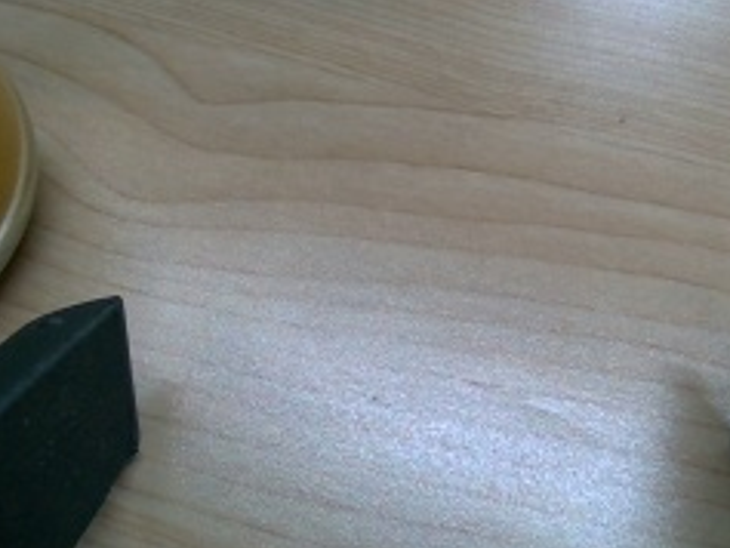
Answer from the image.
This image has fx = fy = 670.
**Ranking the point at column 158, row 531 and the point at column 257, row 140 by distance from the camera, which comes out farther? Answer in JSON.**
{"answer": "point at column 257, row 140"}

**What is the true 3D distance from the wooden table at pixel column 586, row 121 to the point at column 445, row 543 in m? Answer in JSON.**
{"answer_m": 0.083}

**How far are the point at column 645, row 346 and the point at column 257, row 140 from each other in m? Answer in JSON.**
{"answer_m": 0.078}

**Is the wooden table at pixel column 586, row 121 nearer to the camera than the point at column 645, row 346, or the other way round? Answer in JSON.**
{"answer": "point at column 645, row 346"}

